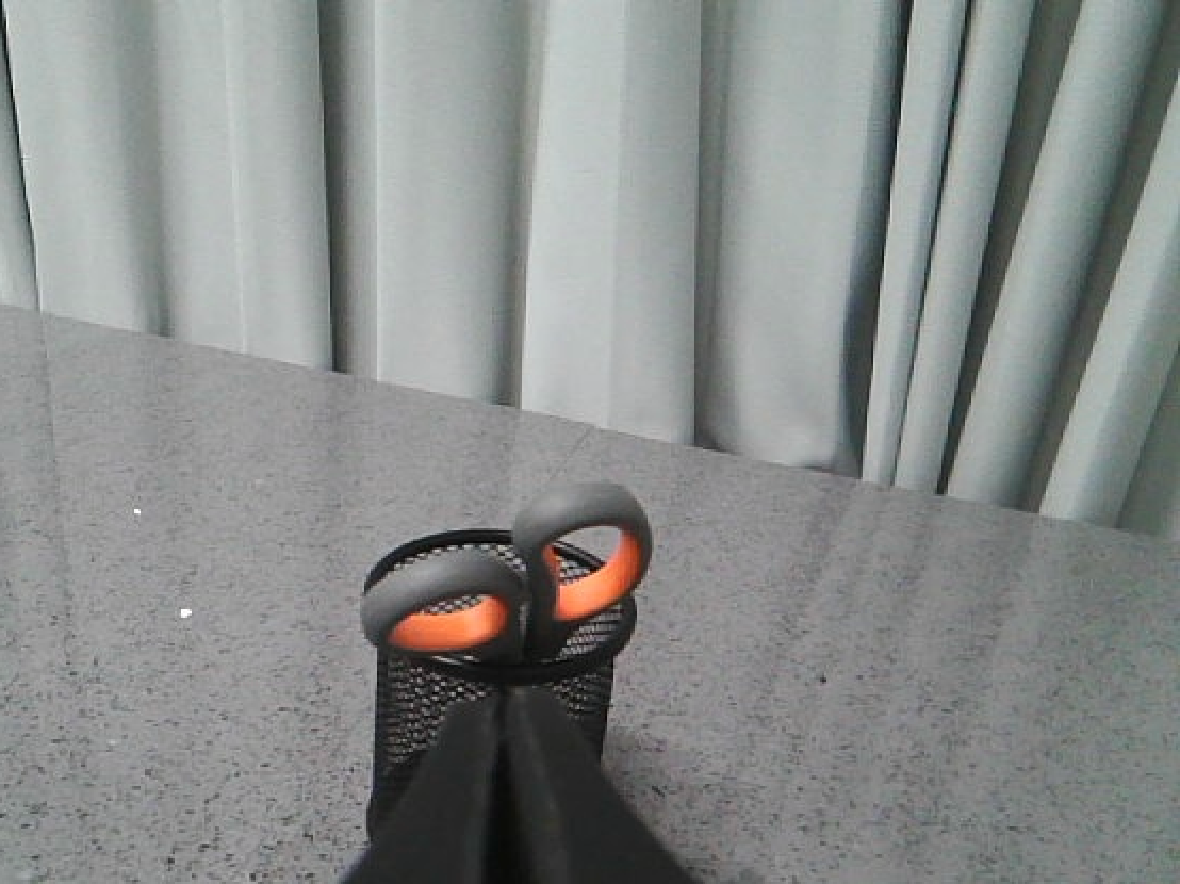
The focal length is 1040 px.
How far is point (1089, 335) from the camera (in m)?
0.658
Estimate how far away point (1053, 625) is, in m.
0.536
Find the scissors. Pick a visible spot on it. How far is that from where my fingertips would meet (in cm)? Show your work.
Where the fingertips would meet: pixel (513, 772), depth: about 11.7 cm
Scissors: pixel (482, 591), depth: about 28.3 cm
Ahead = object depth - fingertip depth = 28.3 - 11.7 = 16.6 cm
Right of the fingertips: about -0.7 cm
Down from the fingertips: about -0.4 cm
Distance = sqrt(ahead^2 + right^2 + down^2) = sqrt(16.6^2 + (-0.7)^2 + (-0.4)^2) = 16.6 cm
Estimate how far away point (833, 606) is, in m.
0.538
